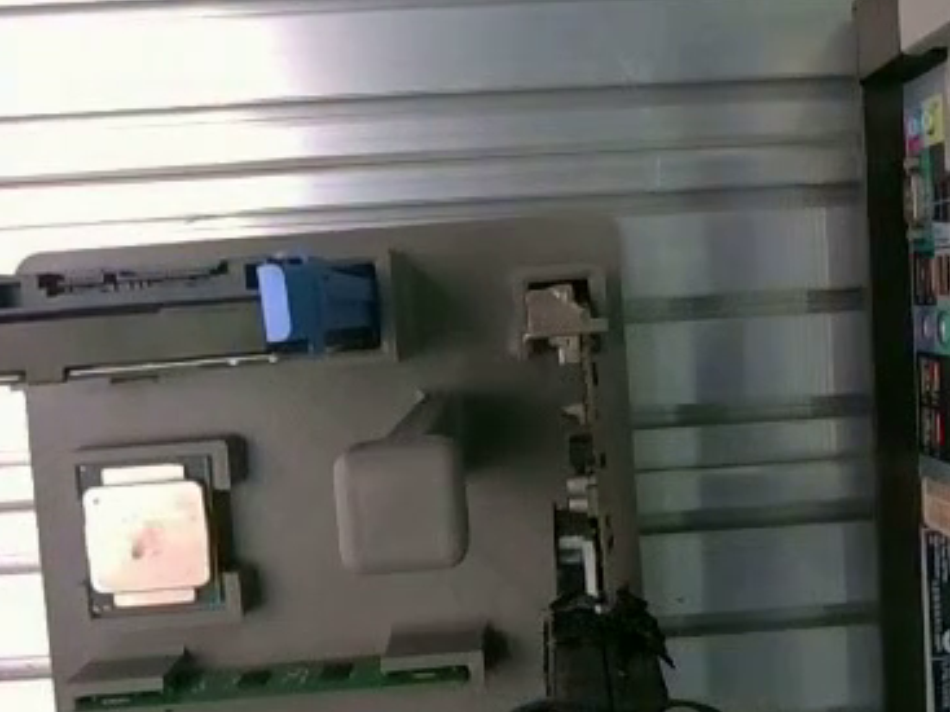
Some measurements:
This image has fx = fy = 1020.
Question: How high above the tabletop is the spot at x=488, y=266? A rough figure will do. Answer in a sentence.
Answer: It's 0 cm up.

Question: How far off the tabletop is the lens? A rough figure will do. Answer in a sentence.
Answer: It's 38 cm up.

